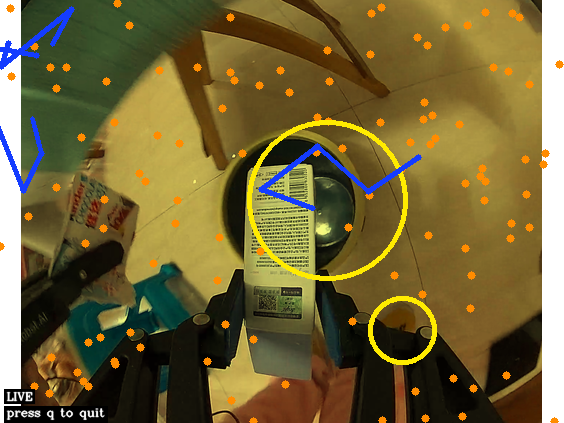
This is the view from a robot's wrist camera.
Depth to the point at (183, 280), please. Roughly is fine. About 74 centimetres.
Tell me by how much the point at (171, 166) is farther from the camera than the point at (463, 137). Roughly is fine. About 36 centimetres.
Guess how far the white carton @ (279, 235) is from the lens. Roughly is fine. About 11 centimetres.
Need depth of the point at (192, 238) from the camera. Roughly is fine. About 72 centimetres.
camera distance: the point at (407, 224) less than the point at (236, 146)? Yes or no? Yes.
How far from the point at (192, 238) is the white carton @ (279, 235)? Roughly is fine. About 69 centimetres.
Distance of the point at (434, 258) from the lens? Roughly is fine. About 46 centimetres.
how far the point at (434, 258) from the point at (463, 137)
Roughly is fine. About 33 centimetres.
